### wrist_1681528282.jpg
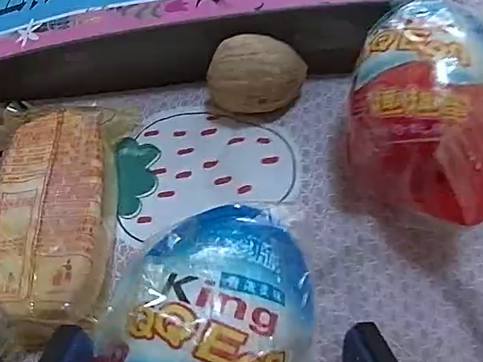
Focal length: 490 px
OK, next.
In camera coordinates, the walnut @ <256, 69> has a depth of 0.163 metres.
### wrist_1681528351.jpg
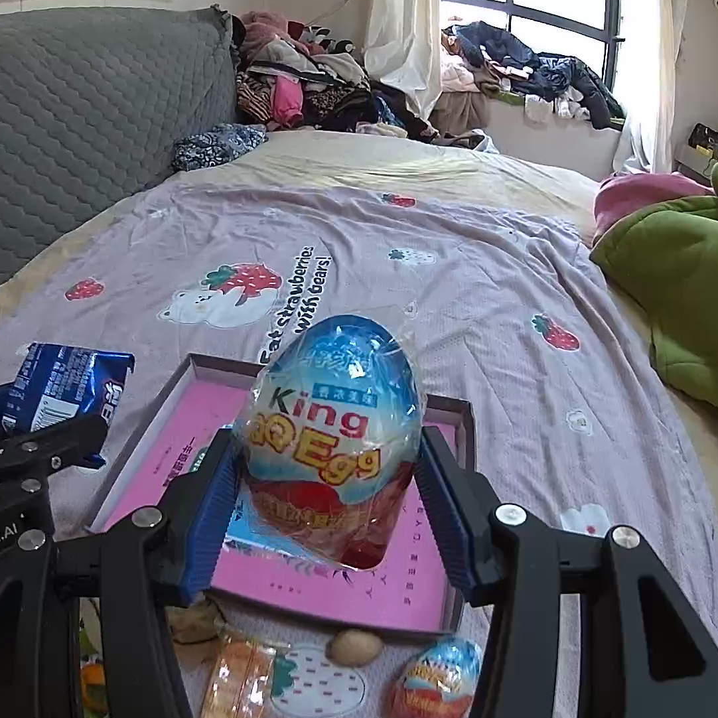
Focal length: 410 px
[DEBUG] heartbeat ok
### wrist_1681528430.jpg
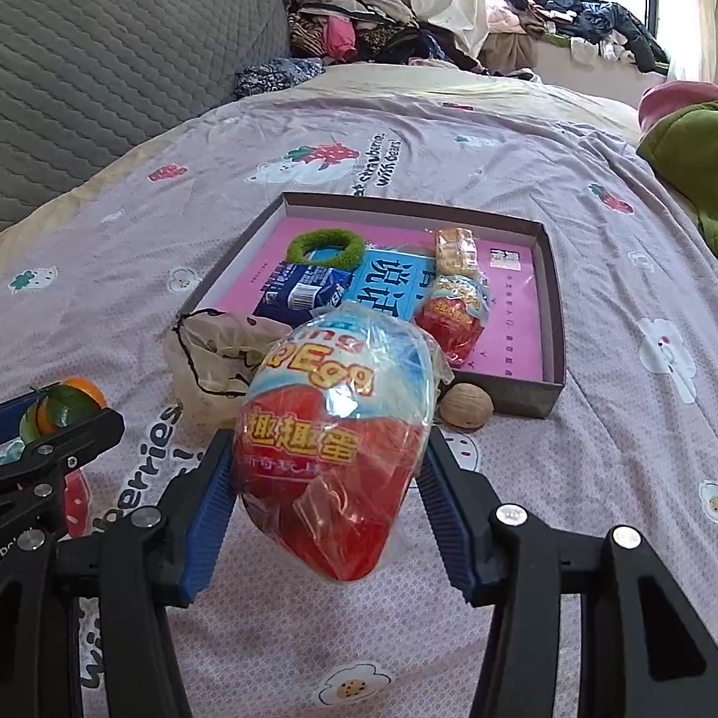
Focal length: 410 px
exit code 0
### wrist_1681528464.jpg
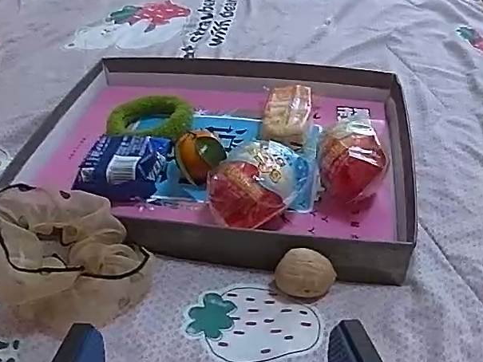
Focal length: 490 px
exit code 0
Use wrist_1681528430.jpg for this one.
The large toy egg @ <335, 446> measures 0.045 metres across.
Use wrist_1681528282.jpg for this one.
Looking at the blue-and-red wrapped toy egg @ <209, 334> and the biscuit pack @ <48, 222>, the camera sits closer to the blue-and-red wrapped toy egg.
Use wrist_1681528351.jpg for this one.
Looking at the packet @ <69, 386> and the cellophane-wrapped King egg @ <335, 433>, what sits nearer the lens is the cellophane-wrapped King egg.
